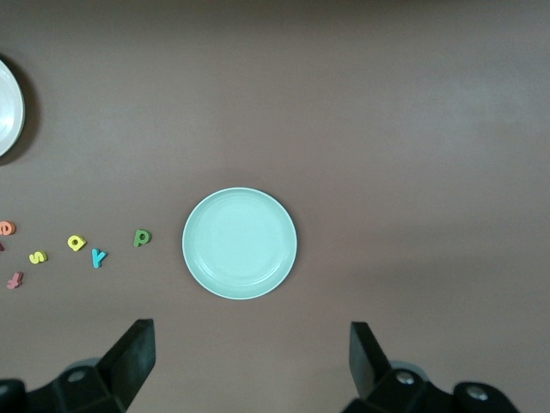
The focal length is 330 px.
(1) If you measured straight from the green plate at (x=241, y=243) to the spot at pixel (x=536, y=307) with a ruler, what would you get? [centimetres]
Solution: 57.2 centimeters or so.
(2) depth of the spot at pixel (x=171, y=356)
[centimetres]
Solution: It's roughly 62.7 centimeters from the lens.
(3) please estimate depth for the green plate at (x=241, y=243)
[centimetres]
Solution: Its depth is about 60.0 centimeters.
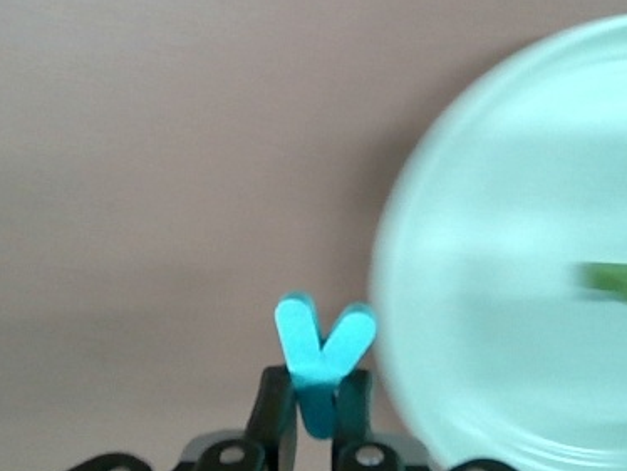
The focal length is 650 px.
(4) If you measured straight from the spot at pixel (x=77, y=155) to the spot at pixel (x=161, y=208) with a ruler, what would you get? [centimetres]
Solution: 3.7 centimeters or so.
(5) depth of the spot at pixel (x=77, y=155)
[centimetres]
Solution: It's roughly 25.2 centimeters from the lens.
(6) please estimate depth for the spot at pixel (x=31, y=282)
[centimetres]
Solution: Its depth is about 26.9 centimeters.
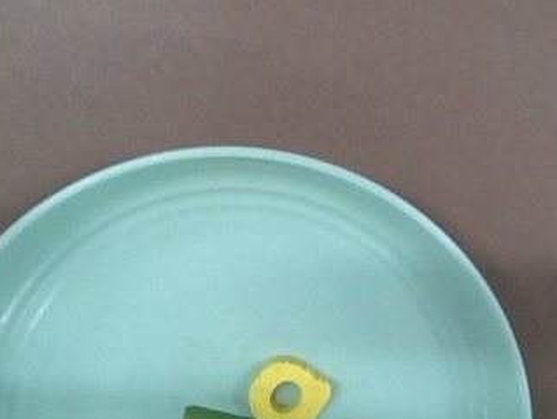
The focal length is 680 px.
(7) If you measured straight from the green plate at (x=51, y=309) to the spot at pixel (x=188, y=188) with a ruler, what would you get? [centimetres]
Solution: 6.3 centimeters or so.
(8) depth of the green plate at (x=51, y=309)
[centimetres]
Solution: It's roughly 23.6 centimeters from the lens.
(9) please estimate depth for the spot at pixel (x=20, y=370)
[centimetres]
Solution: Its depth is about 23.8 centimeters.
